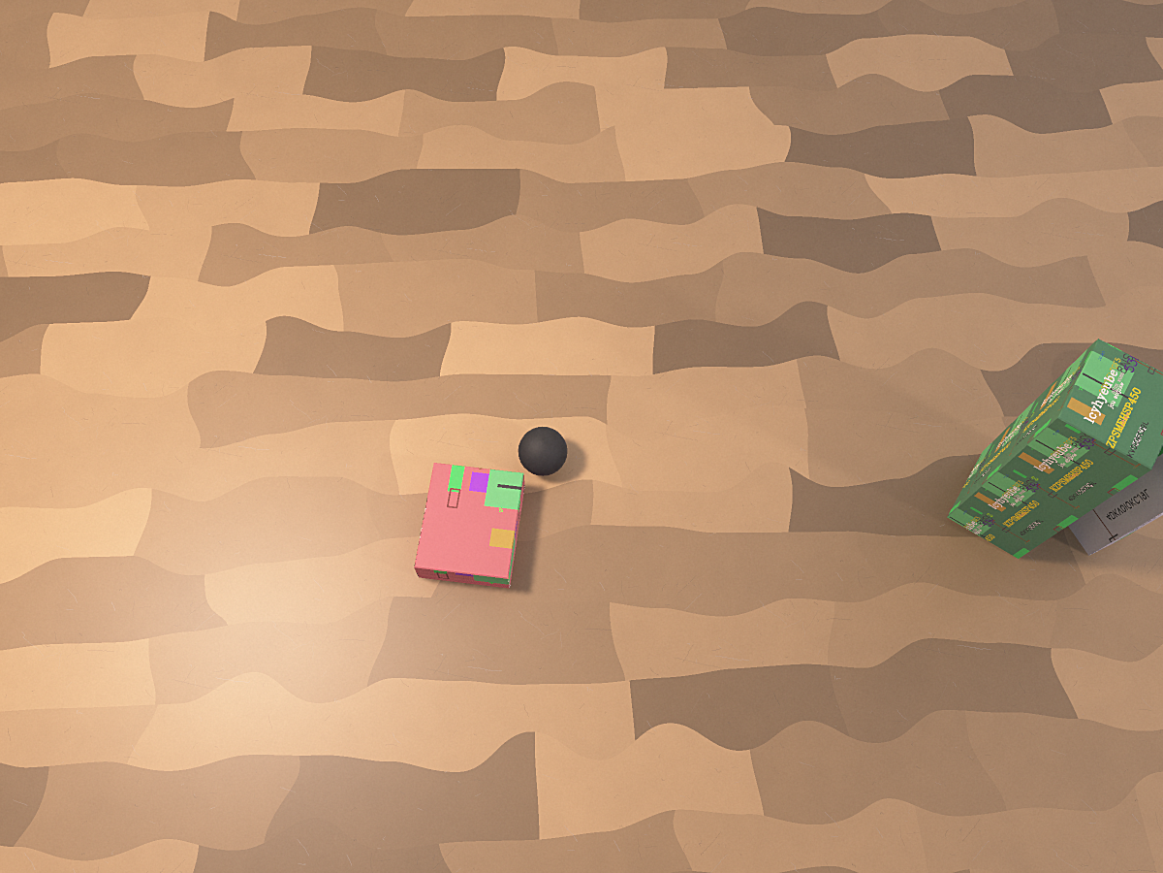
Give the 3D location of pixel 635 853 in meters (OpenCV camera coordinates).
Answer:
(0.038, 0.294, 0.696)

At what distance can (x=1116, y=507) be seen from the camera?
2.419 ft

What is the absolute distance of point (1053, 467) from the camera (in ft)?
2.188

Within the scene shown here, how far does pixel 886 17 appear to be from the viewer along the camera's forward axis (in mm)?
1021

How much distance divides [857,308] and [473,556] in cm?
40.8

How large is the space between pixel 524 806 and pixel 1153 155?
0.840 meters

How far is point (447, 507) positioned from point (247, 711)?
209 millimetres

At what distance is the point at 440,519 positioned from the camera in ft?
2.497

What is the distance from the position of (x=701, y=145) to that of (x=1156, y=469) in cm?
49.3

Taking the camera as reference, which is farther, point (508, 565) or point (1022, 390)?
point (1022, 390)

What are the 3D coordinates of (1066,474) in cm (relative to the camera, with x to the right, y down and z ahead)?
(32.7, 2.6, 66.6)

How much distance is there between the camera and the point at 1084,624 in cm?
77.0

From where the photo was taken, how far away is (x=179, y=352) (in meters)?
0.846

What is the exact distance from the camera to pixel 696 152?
37.21 inches

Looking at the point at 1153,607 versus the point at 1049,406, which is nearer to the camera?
the point at 1049,406

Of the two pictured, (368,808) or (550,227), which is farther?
(550,227)

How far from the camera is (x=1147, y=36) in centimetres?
101.9
